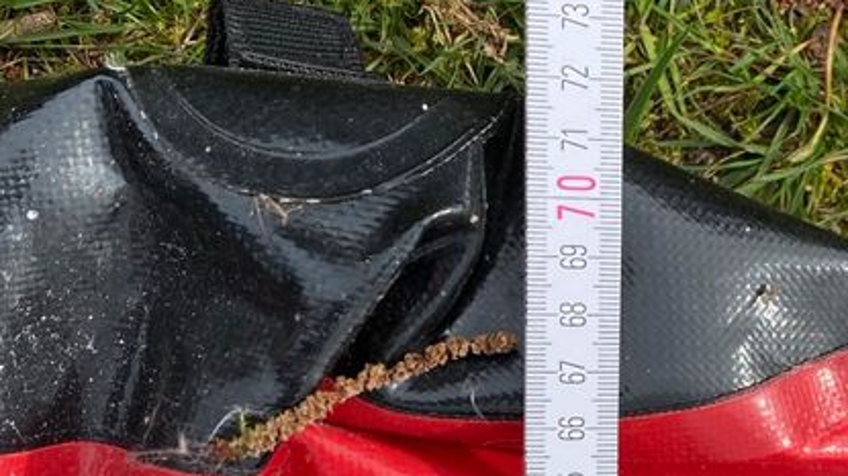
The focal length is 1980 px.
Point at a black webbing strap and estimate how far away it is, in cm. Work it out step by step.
Position in the image: (278, 37)
Endpoints: (209, 25), (360, 50)
Apparent size = √((360 - 209)² + (50 - 25)²) = 153 px
Physical size ≈ 2.8 cm
Depth = focal length · physical size / apparent size = 1980 · 2.8 / 153 = 36.2 cm
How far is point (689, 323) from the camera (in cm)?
34.6
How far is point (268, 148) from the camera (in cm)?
32.9
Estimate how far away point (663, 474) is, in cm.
35.4
